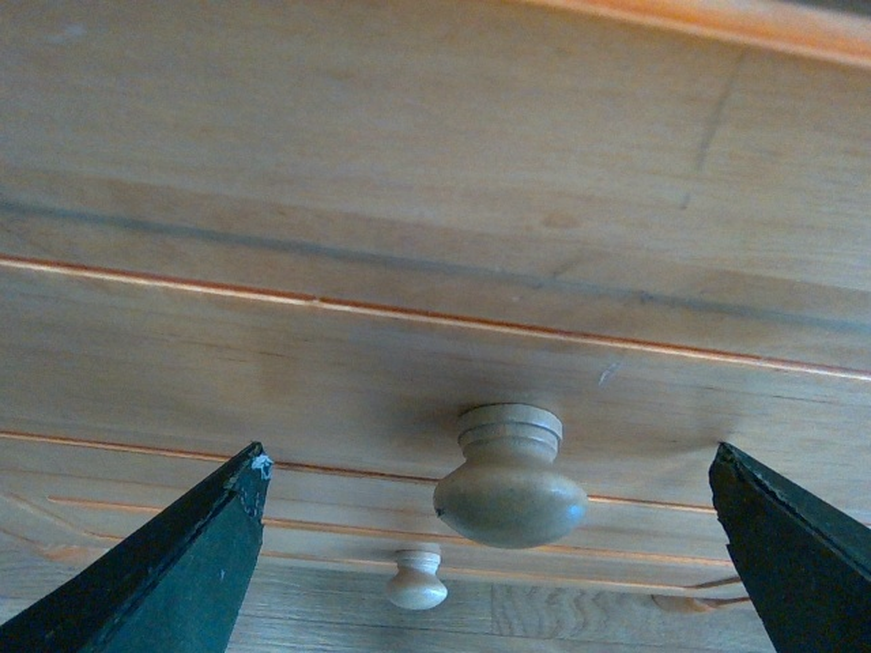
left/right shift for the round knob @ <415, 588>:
left by 1.6cm
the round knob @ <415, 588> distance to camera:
21.0cm
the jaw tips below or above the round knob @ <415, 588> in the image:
above
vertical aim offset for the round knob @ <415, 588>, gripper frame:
down by 12.2cm
